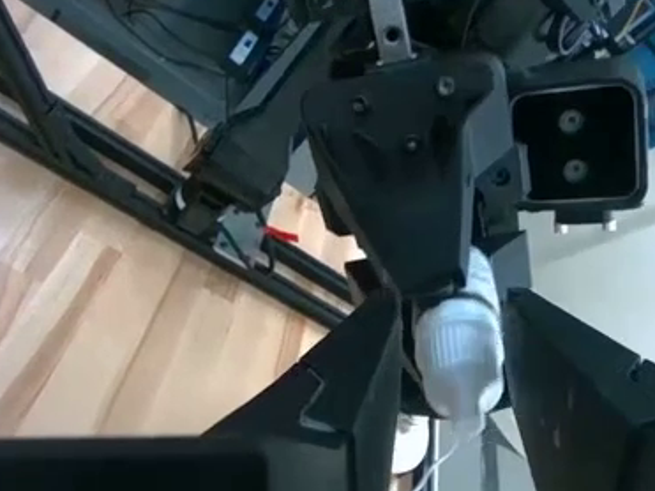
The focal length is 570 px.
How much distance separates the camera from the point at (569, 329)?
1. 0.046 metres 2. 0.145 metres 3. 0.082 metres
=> 3
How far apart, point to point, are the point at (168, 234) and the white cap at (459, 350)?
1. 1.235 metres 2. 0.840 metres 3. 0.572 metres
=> 3
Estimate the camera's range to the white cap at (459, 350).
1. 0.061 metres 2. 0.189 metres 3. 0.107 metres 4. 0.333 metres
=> 3
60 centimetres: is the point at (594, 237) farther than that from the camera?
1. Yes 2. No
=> 2
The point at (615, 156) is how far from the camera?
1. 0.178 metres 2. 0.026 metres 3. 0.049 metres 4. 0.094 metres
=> 1
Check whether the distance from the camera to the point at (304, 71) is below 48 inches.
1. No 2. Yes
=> 2
